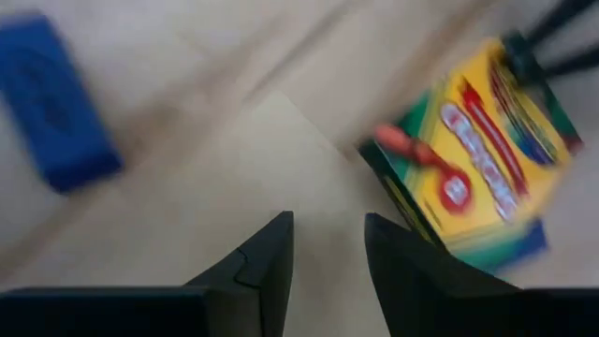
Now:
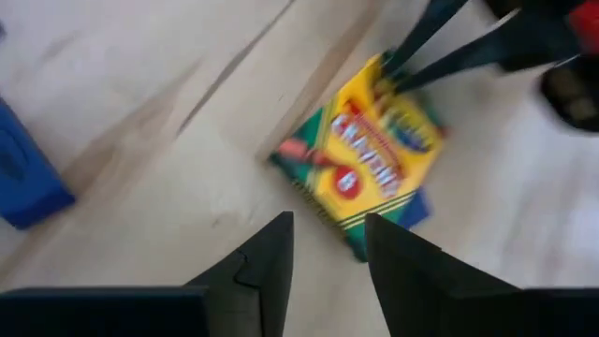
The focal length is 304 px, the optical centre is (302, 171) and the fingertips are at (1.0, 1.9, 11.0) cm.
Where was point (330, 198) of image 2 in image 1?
[430, 207]
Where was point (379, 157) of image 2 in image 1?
[495, 164]
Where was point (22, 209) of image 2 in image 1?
[62, 167]
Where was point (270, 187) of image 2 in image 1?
[353, 184]
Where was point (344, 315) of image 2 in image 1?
out of view
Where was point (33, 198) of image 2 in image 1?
[73, 156]
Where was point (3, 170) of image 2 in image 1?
[43, 117]
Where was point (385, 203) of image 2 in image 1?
[497, 225]
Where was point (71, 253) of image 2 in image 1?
[110, 230]
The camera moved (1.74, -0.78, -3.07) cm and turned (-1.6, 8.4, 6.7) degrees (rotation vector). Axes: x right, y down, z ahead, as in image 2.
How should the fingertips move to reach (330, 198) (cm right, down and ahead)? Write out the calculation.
Match in image 1: (430, 207)
Lens distortion: small
Without the rotation = (430, 207) rotated by (1.6, -8.4, -6.7) degrees = (383, 185)
Parallax in x = 383 − 330 = 53 px
Pixels from centre = 383 − 302 = 81 px
Depth = (focal length × move right − pixels from centre × move ahead) / parallax = (304 × 1.74 − 81 × (-3.07)) / 53 = (528.96 − (-248.67)) / 53 = 777.63 / 53 = 14.7 cm
Right of the camera = (x − centre x) × depth / focal length = (330 − 302) × 14.7 / 304 = 1.4 cm
Down from the camera = (y − centre y) × depth / focal length = (198 − 171) × 14.7 / 304 = 1.3 cm
Offset = (right, down, depth) − fingertips = (1.4, 1.3, 14.7) − (1.0, 1.9, 11.0) = (0.4, -0.6, 3.7) cm
Between the fingers? no
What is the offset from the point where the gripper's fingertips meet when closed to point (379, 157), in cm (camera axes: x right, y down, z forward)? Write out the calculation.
Match in image 1: (495, 164)
Lens distortion: small
Without the rotation = (495, 164) rotated by (1.6, -8.4, -6.7) degrees = (435, 138)
Parallax in x = 435 − 379 = 56 px
Pixels from centre = 435 − 302 = 133 px
Depth = (focal length × move right − pixels from centre × move ahead) / parallax = (304 × 1.74 − 133 × (-3.07)) / 56 = (528.96 − (-408.31)) / 56 = 937.27 / 56 = 16.7 cm
Right of the camera = (x − centre x) × depth / focal length = (379 − 302) × 16.7 / 304 = 4.2 cm
Down from the camera = (y − centre y) × depth / focal length = (157 − 171) × 16.7 / 304 = -0.8 cm
Offset = (right, down, depth) − fingertips = (4.2, -0.8, 16.7) − (1.0, 1.9, 11.0) = (3.2, -2.7, 5.7) cm
Between the fingers? no
